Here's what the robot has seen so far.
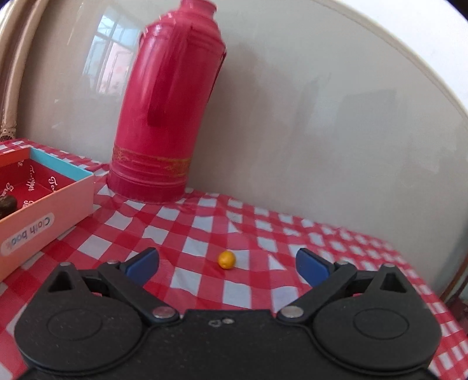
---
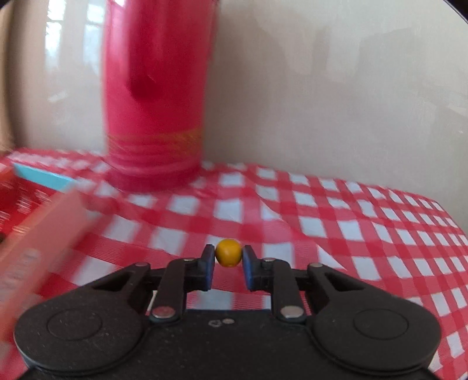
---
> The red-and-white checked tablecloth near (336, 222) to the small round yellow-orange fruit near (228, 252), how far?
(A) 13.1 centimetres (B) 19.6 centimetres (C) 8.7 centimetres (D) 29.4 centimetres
(B)
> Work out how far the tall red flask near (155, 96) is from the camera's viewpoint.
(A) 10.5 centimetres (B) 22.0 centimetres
(B)
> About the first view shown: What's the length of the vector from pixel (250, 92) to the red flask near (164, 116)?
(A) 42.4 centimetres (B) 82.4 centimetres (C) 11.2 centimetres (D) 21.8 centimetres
(D)
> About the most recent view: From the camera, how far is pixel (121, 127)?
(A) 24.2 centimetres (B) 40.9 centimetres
(A)
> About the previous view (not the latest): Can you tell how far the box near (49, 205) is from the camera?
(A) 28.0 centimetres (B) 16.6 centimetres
(B)
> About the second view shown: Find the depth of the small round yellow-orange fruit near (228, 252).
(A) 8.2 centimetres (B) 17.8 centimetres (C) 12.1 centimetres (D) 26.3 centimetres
(C)
